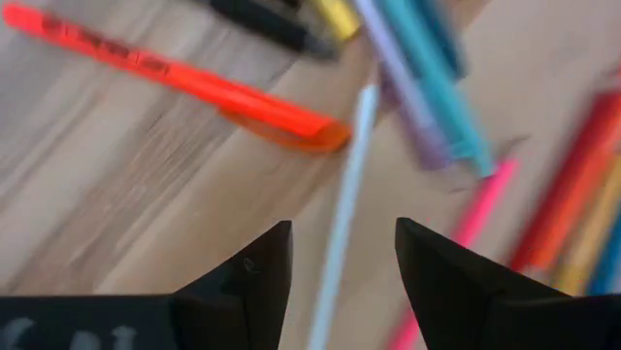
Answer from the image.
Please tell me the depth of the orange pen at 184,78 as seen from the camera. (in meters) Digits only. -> 0.121
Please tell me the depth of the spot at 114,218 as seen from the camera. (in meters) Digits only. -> 0.131
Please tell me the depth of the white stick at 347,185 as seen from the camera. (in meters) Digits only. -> 0.134
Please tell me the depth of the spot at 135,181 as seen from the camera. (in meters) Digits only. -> 0.129
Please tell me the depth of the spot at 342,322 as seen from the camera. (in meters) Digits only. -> 0.140
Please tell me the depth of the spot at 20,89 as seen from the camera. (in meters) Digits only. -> 0.124
